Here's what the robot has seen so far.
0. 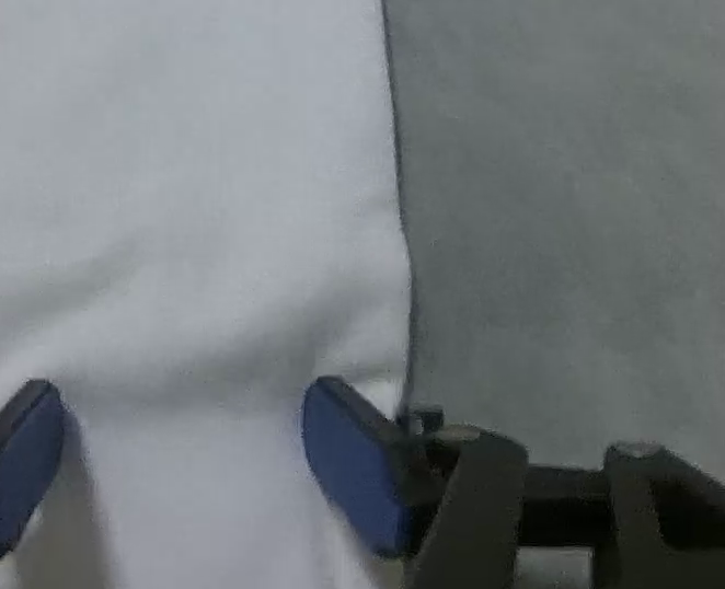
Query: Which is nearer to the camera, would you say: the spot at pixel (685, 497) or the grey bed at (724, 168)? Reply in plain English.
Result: The spot at pixel (685, 497) sits closer.
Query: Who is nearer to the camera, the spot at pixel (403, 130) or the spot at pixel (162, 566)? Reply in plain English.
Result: The spot at pixel (162, 566) is closer.
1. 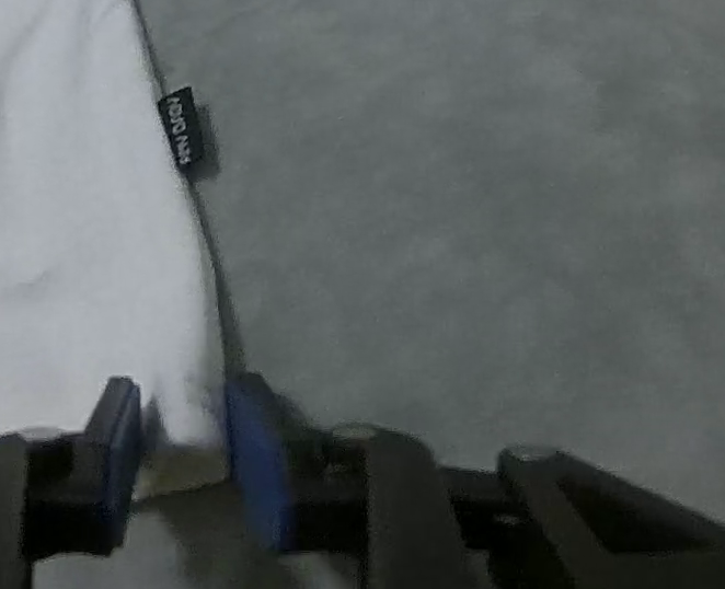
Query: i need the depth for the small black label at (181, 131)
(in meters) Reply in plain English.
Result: 0.197 m, roughly.
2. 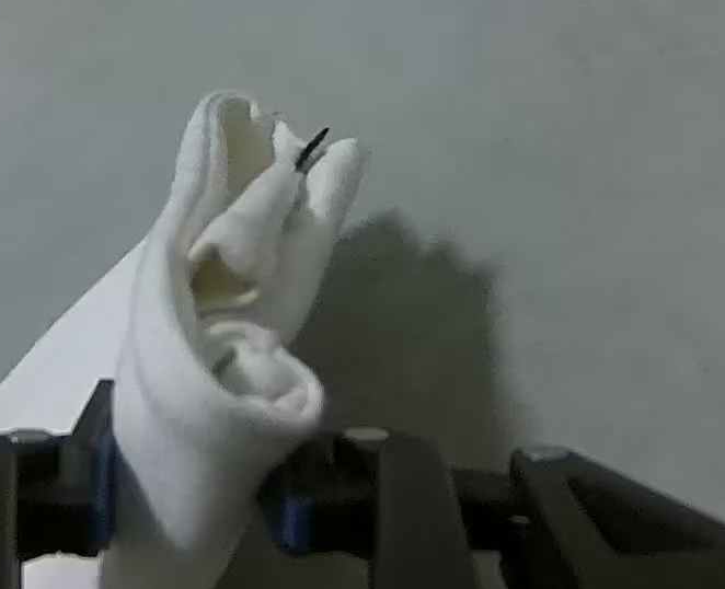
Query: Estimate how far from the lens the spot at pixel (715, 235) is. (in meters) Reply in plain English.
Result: The camera is 0.211 m from the spot at pixel (715, 235).
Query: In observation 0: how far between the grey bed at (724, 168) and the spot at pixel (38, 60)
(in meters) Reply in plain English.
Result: Somewhere around 0.187 m.
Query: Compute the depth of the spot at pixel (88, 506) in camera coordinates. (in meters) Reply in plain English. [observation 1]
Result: It's roughly 0.087 m from the lens.
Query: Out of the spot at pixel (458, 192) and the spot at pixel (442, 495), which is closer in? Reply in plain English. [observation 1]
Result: The spot at pixel (442, 495) is nearer.
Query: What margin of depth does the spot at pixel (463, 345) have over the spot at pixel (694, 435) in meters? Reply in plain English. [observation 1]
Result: My estimate is 0.021 m.
